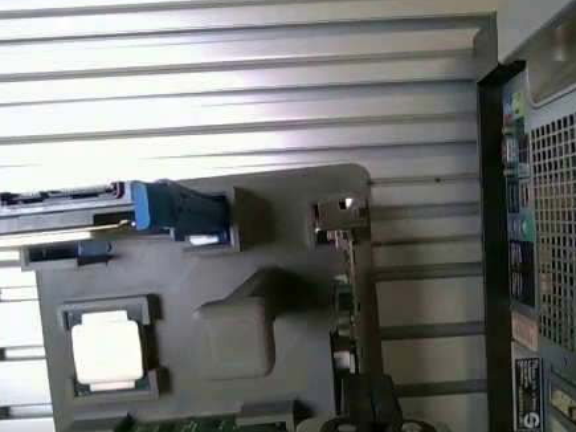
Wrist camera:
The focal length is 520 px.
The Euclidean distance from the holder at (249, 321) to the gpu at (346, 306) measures 80 millimetres.
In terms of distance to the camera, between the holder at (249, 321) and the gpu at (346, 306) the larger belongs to the gpu.
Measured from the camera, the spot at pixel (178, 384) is 341 millimetres away.
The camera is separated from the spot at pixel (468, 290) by 334 millimetres.
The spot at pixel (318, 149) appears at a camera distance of 343 millimetres.
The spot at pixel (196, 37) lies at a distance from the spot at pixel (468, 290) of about 242 millimetres.
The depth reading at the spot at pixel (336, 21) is 342 millimetres.
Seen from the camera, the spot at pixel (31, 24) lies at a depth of 359 millimetres.
